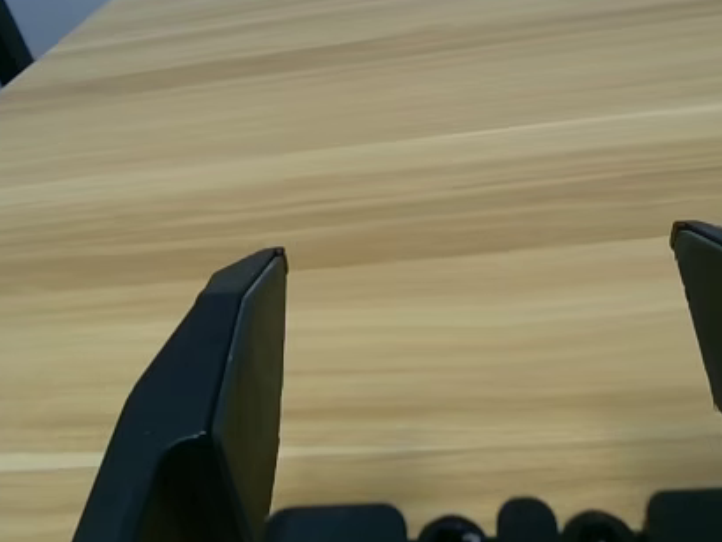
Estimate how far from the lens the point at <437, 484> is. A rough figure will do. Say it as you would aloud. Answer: six inches
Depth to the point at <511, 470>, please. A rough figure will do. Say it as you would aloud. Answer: six inches
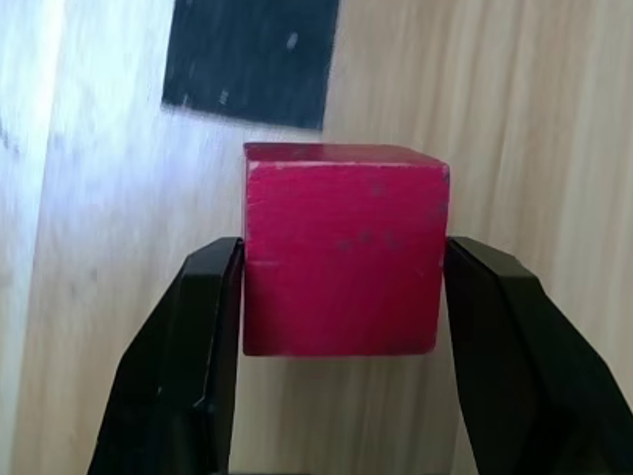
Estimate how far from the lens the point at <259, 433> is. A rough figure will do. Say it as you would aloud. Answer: seven inches
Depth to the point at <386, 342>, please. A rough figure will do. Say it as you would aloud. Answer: five inches
